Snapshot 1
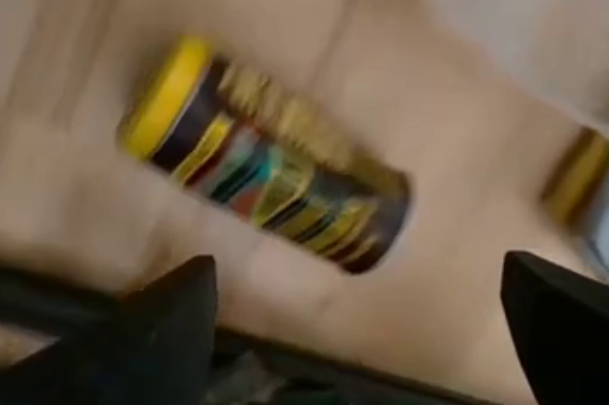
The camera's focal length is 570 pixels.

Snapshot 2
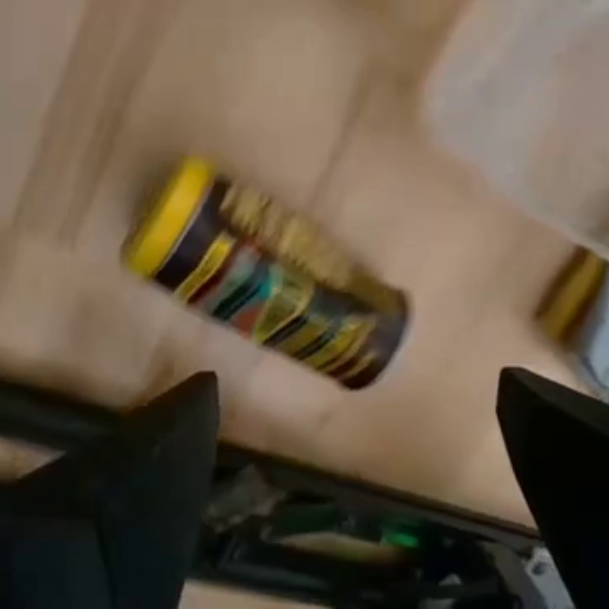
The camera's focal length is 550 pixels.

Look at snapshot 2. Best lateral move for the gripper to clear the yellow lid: right.
